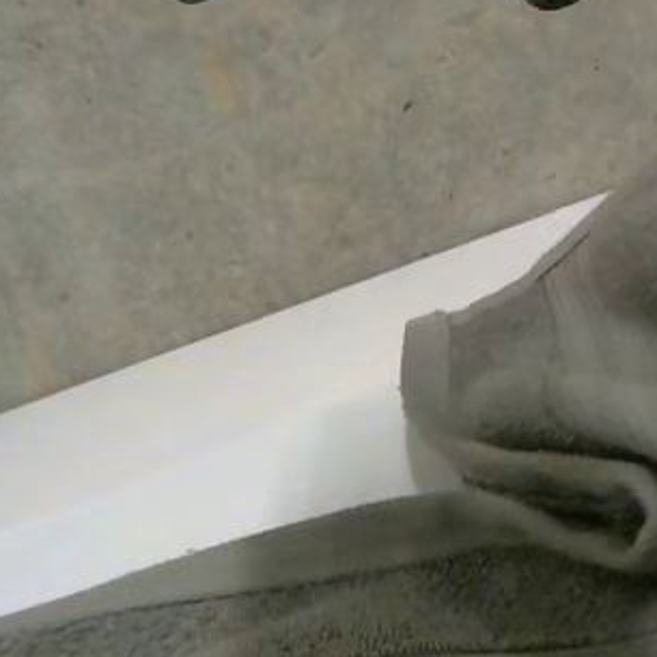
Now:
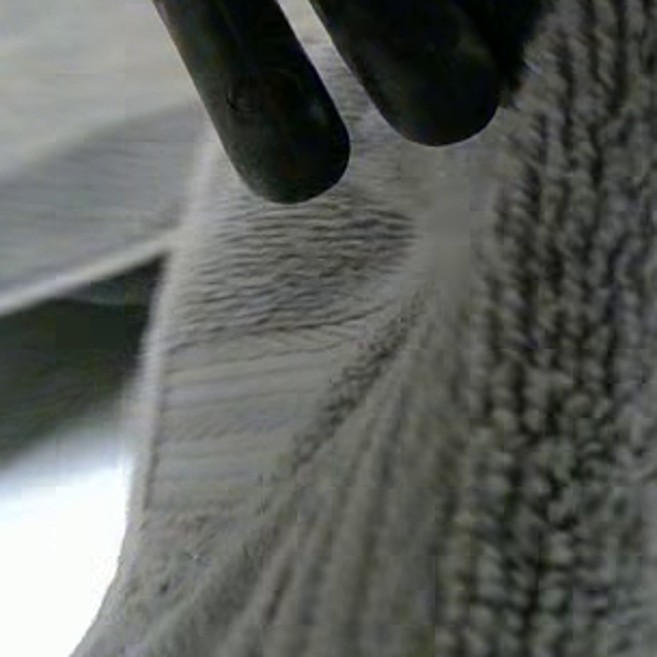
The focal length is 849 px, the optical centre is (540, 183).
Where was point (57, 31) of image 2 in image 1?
out of view
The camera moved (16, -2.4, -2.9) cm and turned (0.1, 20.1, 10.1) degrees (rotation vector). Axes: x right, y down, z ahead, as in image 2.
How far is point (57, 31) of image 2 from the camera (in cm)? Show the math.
In image 1: out of view, so can't triangulate
Depth ~ 57.1 cm
